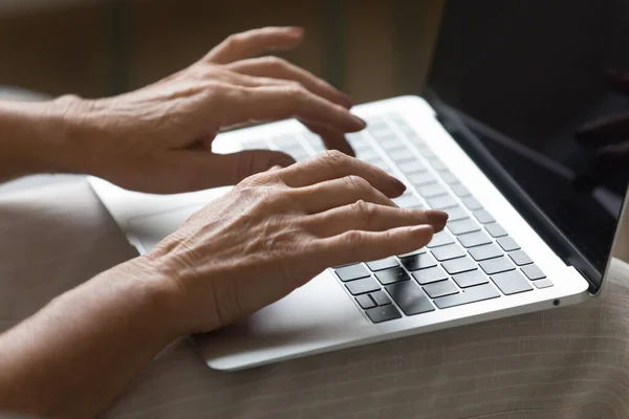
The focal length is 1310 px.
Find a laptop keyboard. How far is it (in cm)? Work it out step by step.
Position in the image: (449, 250)
Opposite edges: (308, 133), (491, 296)
Size in the image = √((491 - 308)² + (296 - 133)²) = 245 px
True size ≈ 18.1 cm
Depth = focal length × true size / size in the image = 1310 × 18.1 / 245 = 96.8 cm
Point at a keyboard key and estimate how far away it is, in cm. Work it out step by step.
Position in the image: (468, 296)
Opposite edges: (435, 303), (497, 291)
Size in the image = √((497 - 435)² + (303 - 291)²) = 63 px
True size ≈ 4.4 cm
Depth = focal length × true size / size in the image = 1310 × 4.4 / 63 = 91.5 cm
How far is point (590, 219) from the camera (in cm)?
96.4
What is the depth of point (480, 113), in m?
1.12
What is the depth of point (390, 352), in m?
0.90
